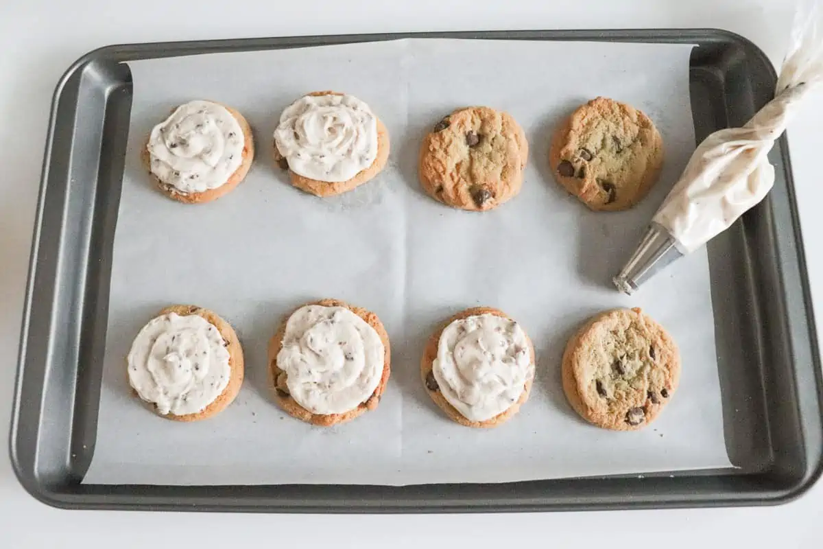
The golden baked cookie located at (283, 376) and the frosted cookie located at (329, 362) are 1 inch apart.
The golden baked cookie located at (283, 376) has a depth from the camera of 19 inches.
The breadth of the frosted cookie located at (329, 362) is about 3 inches.
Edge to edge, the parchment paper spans 13 inches.
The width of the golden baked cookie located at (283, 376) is 3 inches.
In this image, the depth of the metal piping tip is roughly 19 inches.
